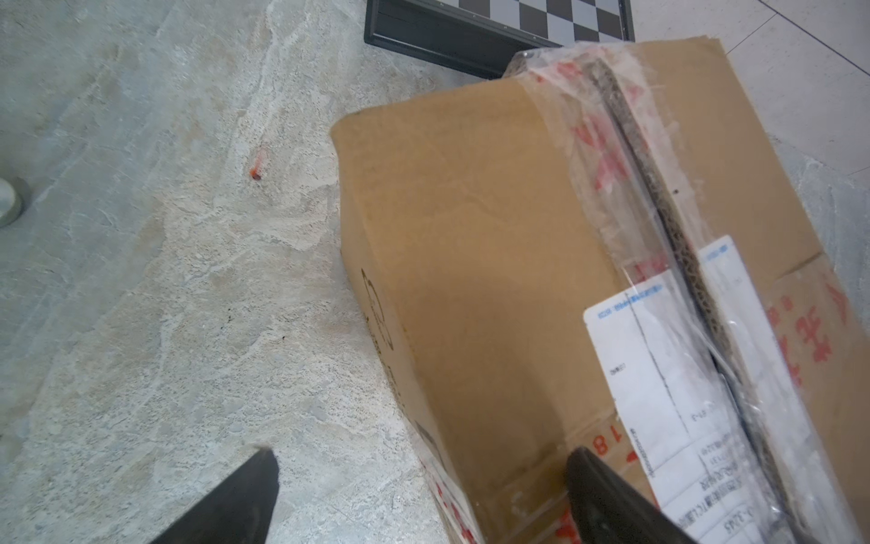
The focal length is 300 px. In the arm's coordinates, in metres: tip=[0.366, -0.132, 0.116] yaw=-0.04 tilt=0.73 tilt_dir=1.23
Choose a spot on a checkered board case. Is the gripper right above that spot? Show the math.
Checkered board case: at (563, 21)
Going straight down, the gripper lands at: (372, 412)
Gap right in the image ≈ 0.153 m
Gap up in the image ≈ 0.301 m
Image right, in the arm's axes = (cos(yaw), sin(yaw)) = (cos(-0.04), sin(-0.04)) = (0.999, -0.040)
Image up, in the arm's axes = (-sin(yaw), cos(yaw)) = (0.040, 0.999)
Move = gap right × image right + gap up × image up = 0.153 × (0.999, -0.040) + 0.301 × (0.040, 0.999) = (0.165, 0.295) m
New position = tip + move = (0.366, -0.132) + (0.165, 0.295) = (0.531, 0.163) m
Distance to move = √(0.165² + 0.295²) = 0.338 m
Lined up (within 0.02 m)? 0.338 ≥ 0.02, so no
